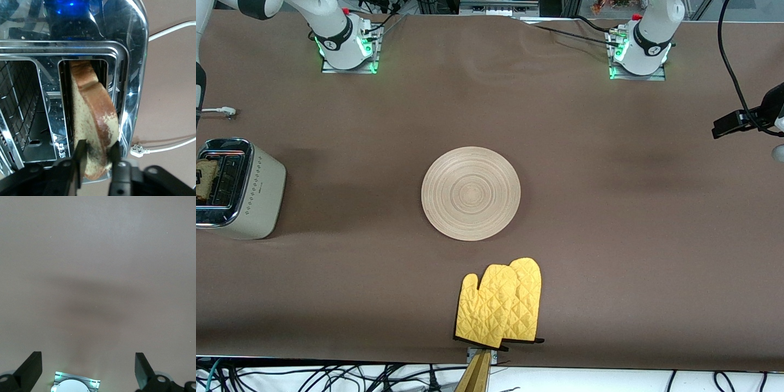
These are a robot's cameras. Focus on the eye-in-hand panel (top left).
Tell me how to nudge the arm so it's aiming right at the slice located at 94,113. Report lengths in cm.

left by 0.2 cm / up by 4.4 cm

